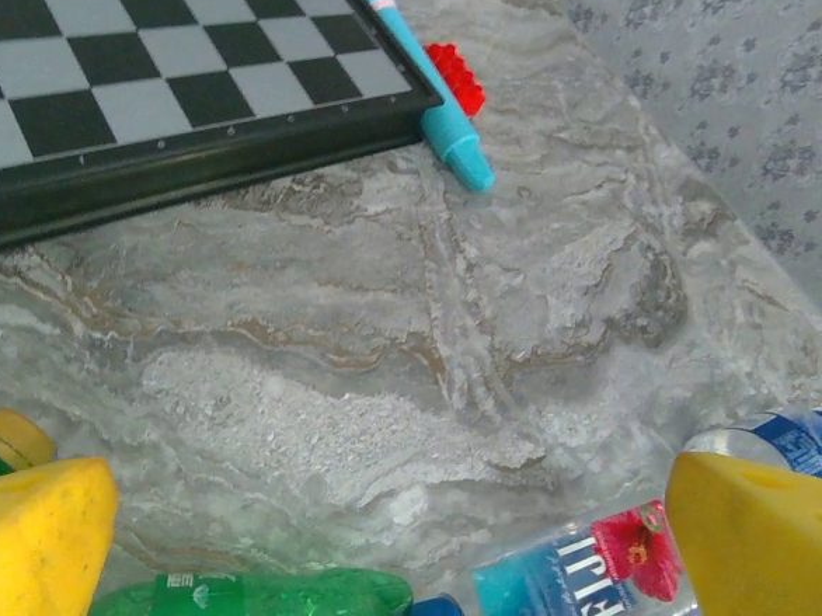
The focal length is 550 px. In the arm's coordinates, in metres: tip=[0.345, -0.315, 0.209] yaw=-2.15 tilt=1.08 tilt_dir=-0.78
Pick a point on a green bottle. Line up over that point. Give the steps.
Green bottle: at (261, 597)
Spot straight below the gripper: (252, 575)
Error right in the image ~ 0.003 m
Error up in the image ~ -0.008 m
Image right, in the arm's axes = (cos(yaw), sin(yaw)) = (cos(-2.15), sin(-2.15)) = (-0.547, -0.837)
Image up, in the arm's axes = (-sin(yaw), cos(yaw)) = (0.837, -0.547)
Move = error right * image right + error up * image up = 0.003 * (-0.547, -0.837) + (-0.008) * (0.837, -0.547) = (-0.008, 0.002) m
Goal = tip + move = (0.345, -0.315) + (-0.008, 0.002) = (0.337, -0.313) m
Distance to move = sqrt((-0.008)**2 + 0.002**2) = 0.008 m
Lined up before the move (within 0.02 m)? 0.008 < 0.02, so yes
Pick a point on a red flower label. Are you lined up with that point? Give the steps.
Red flower label: at (640, 552)
Spot straight below the gripper: (252, 575)
Error right in the image ~ 0.174 m
Error up in the image ~ 0.016 m
Image right, in the arm's axes = (cos(yaw), sin(yaw)) = (cos(-2.15), sin(-2.15)) = (-0.547, -0.837)
Image up, in the arm's axes = (-sin(yaw), cos(yaw)) = (0.837, -0.547)
Move = error right * image right + error up * image up = 0.174 * (-0.547, -0.837) + 0.016 * (0.837, -0.547) = (-0.082, -0.154) m
Goal = tip + move = (0.345, -0.315) + (-0.082, -0.154) = (0.263, -0.469) m
Distance to move = sqrt((-0.082)**2 + (-0.154)**2) = 0.174 m
Lined up (within 0.02 m)? 0.174 >= 0.02, so no
